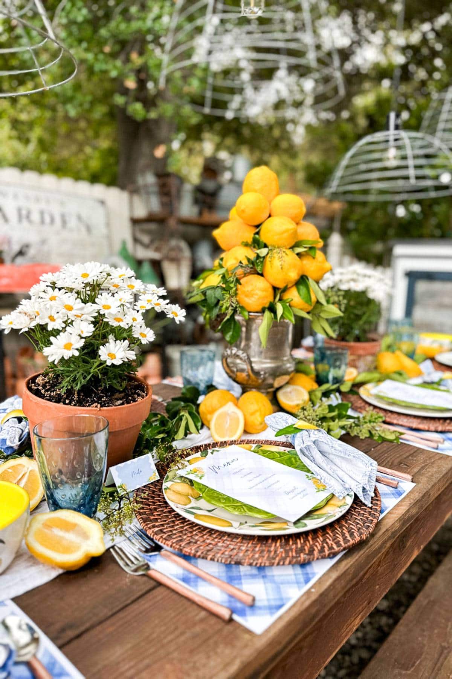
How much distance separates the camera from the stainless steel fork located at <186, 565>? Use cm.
83.2 centimetres.
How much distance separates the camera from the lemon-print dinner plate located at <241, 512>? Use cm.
90.2 centimetres.
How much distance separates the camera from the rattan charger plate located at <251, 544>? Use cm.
85.8 centimetres.
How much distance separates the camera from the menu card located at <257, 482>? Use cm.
98.3 centimetres.
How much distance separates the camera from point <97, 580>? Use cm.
82.3 centimetres.
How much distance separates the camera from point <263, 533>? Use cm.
85.8 centimetres.
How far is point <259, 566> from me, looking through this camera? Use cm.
83.0 centimetres.
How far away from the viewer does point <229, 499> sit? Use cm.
93.3 centimetres.
